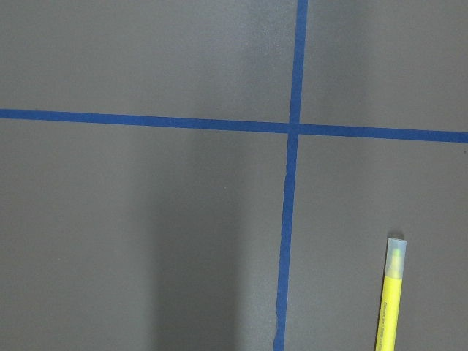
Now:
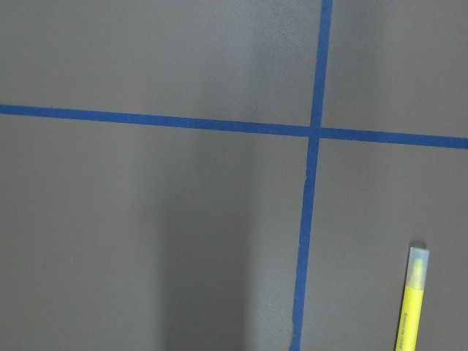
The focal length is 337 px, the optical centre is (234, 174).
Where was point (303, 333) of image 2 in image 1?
[287, 325]
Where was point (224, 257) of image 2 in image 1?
[208, 252]
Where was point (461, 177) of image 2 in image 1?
[435, 169]
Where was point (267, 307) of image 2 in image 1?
[251, 300]
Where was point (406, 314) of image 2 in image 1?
[385, 303]
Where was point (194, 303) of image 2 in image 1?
[180, 298]
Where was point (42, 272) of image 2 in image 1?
[30, 272]
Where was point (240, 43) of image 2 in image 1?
[219, 43]
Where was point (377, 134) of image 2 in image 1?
[354, 130]
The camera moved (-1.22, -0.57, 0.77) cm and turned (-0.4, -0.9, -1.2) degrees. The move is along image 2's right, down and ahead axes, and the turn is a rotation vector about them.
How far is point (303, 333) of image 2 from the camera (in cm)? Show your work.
Same point in image 1: (287, 325)
Lens distortion: small
Without the rotation = (287, 325) rotated by (0.4, 0.9, 1.2) degrees = (289, 324)
Shift in x = 289 - 303 = -14 px
Pixels from centre = 289 - 234 = 55 px
Depth = (focal length * move right - pixels from centre * move ahead) / shift = (337 * (-1.22) - 55 * 0.77) / (-14) = (-411.14 - 42.35) / (-14) = -453.49 / (-14) = 32.4 cm
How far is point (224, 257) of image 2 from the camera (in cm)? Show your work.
Same point in image 1: (208, 252)
Lens distortion: small
Without the rotation = (208, 252) rotated by (0.4, 0.9, 1.2) degrees = (212, 249)
Shift in x = 212 - 224 = -12 px
Pixels from centre = 212 - 234 = -22 px
Depth = (focal length * move right - pixels from centre * move ahead) / shift = (337 * (-1.22) - (-22) * 0.77) / (-12) = (-411.14 - (-16.94)) / (-12) = -394.2 / (-12) = 32.9 cm
